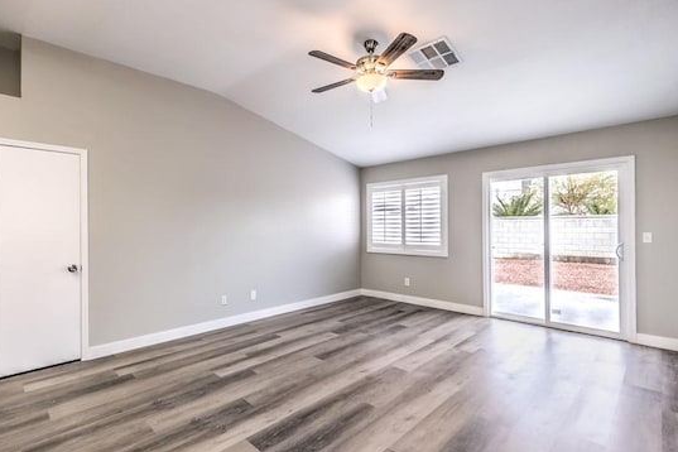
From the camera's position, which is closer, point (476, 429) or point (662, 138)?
point (476, 429)

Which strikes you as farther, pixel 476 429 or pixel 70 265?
pixel 70 265

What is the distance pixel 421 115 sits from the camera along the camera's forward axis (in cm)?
441

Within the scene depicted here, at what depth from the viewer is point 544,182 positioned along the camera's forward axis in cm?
464

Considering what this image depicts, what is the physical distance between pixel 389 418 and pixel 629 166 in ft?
13.3

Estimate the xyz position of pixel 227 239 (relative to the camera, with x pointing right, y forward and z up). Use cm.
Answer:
(-157, 469, -20)

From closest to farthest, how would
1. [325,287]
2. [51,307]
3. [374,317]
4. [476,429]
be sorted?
[476,429]
[51,307]
[374,317]
[325,287]

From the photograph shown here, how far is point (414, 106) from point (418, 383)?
10.3 ft

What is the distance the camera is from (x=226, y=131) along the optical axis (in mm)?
4687

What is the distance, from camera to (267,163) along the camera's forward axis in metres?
5.17

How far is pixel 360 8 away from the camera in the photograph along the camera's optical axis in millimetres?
2761

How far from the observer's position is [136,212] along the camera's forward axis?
3.86m

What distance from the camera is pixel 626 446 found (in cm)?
207

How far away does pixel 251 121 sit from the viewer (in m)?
4.98

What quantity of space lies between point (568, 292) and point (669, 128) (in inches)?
84.9

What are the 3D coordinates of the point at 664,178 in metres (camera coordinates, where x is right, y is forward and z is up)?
(3.64, 3.82, 0.52)

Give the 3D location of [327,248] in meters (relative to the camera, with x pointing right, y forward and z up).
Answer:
(-0.21, 6.08, -0.41)

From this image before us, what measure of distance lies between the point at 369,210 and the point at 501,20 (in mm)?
4246

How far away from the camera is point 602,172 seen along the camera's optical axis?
4.22 meters

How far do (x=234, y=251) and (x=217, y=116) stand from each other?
1.86 m

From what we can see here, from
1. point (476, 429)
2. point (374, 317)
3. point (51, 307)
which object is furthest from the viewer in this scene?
point (374, 317)

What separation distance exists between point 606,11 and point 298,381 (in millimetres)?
3774

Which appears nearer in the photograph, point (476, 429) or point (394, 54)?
point (476, 429)
